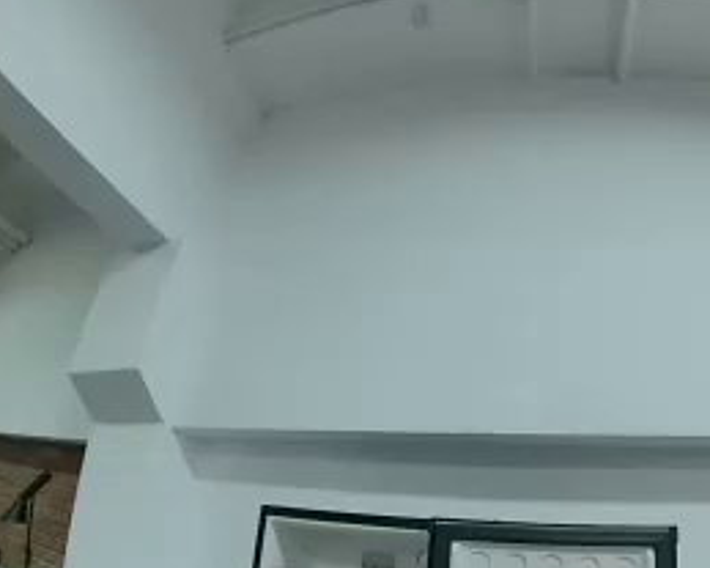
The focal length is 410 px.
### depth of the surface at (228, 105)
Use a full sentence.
The surface at (228, 105) lies at roughly 194.0 cm from the camera.

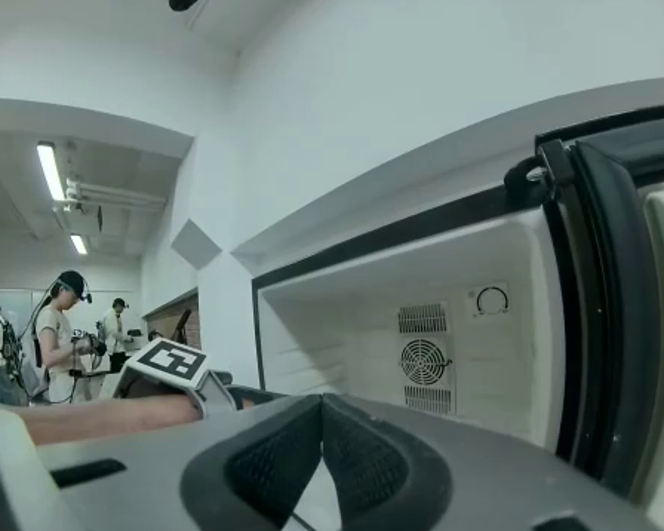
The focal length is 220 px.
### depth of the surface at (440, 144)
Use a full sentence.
The surface at (440, 144) lies at roughly 40.8 cm from the camera.

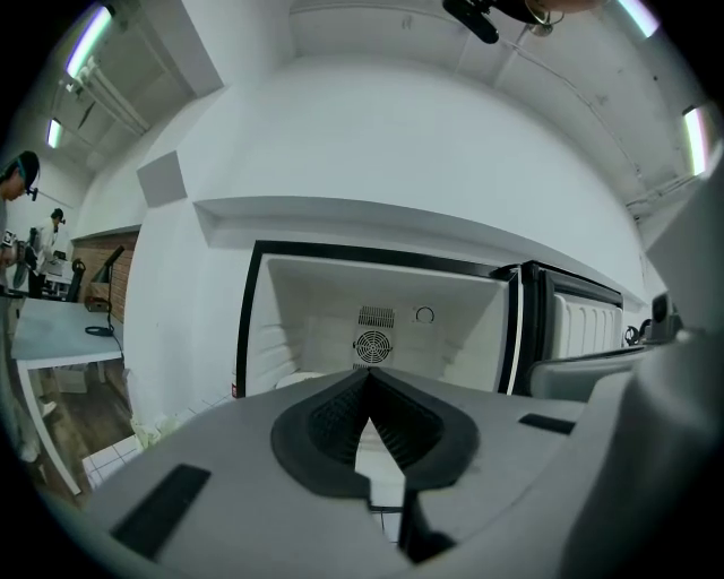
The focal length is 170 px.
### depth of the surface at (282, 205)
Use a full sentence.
The surface at (282, 205) lies at roughly 52.9 cm from the camera.

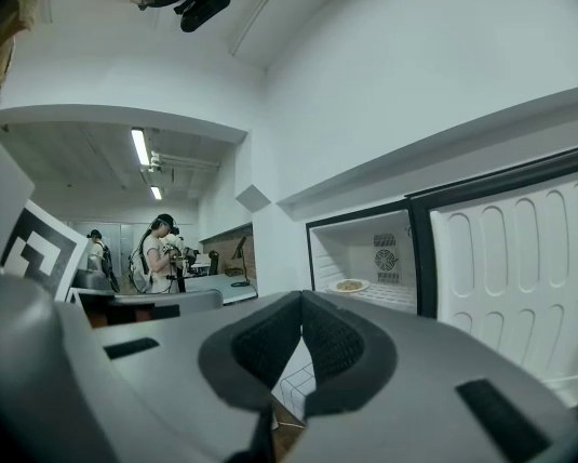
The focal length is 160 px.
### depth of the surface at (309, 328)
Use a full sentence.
The surface at (309, 328) lies at roughly 10.0 cm from the camera.

